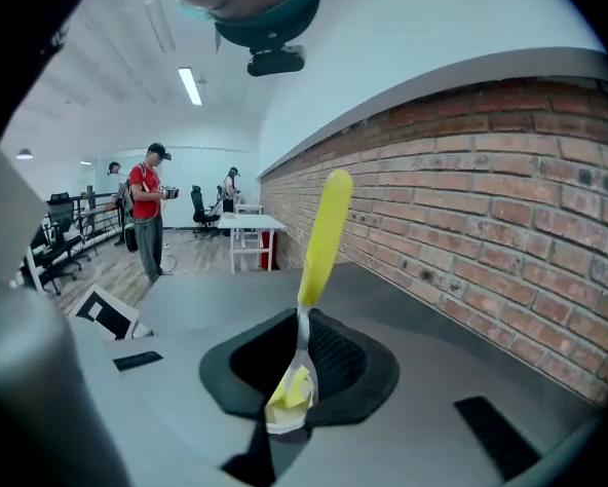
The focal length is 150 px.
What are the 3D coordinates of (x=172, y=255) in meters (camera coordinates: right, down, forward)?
(-2.306, 0.239, 2.241)

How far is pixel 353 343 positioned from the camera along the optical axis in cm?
6.7

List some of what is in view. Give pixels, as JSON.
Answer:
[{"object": "cup", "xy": [285, 419]}, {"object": "brush", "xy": [323, 239]}]

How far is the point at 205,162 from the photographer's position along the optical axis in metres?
3.17

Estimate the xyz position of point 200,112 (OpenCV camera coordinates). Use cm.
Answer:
(-259.8, -318.9, 264.8)

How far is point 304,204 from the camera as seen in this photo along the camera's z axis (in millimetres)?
1282

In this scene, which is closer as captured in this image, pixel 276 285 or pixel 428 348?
pixel 428 348

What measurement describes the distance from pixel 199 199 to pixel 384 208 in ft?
12.86

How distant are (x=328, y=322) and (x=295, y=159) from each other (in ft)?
5.50

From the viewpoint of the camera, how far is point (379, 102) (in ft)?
1.31

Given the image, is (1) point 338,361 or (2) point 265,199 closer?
(1) point 338,361

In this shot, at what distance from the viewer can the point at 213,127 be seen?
2.93m

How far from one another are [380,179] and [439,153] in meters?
0.25

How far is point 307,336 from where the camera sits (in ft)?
0.33

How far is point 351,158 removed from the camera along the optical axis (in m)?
0.72

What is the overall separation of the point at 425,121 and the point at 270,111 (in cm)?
271.1

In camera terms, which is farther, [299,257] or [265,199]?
[265,199]

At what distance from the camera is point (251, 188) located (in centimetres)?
382.5
